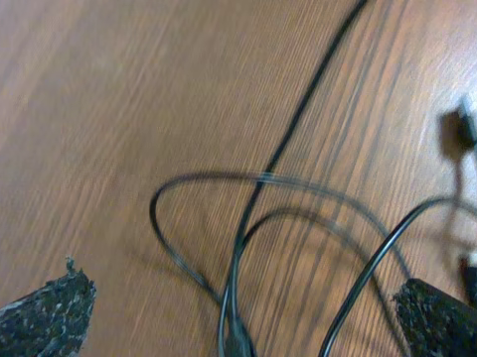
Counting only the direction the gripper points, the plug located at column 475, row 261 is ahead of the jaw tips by 6 centimetres.
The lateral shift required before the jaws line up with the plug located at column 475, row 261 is 12 centimetres right.
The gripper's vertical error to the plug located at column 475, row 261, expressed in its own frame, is 4 centimetres down.
